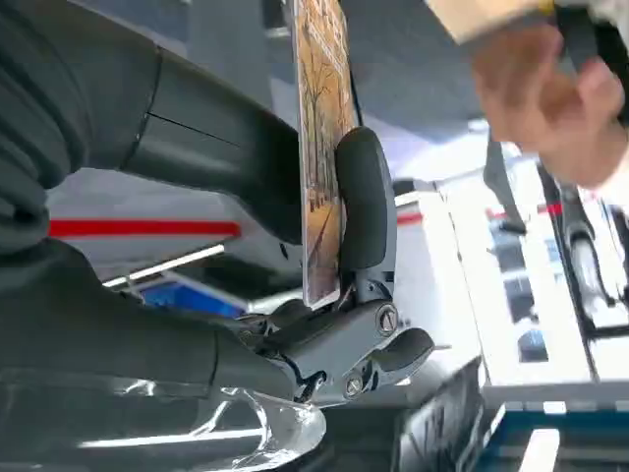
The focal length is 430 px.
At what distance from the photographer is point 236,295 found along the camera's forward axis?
98.8cm

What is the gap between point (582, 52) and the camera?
0.792m

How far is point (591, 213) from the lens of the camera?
1630 mm

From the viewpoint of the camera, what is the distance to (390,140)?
3.611 metres
